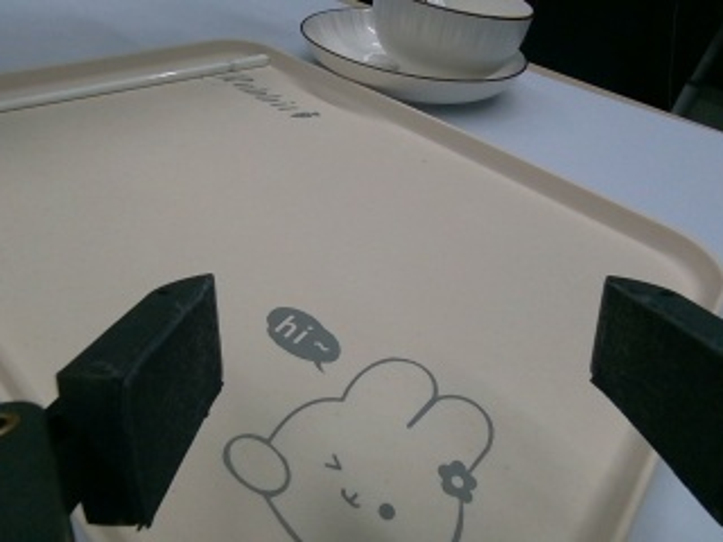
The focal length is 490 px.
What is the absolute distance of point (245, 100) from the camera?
13.06 inches

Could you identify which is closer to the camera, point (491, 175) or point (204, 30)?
point (491, 175)

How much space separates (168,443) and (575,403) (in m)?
0.146

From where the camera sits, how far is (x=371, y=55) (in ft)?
1.383

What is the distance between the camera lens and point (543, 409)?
0.169m

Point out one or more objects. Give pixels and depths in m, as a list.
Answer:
- beige tray (168, 193): 0.242 m

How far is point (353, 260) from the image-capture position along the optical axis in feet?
0.719

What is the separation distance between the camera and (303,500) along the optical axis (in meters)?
0.138

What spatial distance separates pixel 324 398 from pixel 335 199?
120 millimetres

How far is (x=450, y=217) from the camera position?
253 millimetres

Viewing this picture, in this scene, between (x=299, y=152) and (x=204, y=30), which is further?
(x=204, y=30)

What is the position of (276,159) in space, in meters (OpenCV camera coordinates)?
(-0.048, -0.063, 0.278)

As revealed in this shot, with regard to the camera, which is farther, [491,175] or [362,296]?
[491,175]

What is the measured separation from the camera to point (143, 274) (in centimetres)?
19.9

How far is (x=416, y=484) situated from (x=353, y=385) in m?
0.039

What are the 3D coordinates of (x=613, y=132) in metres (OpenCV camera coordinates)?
(0.192, -0.106, 0.370)

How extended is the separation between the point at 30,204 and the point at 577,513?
25.1 cm

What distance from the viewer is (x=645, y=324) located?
0.285 feet
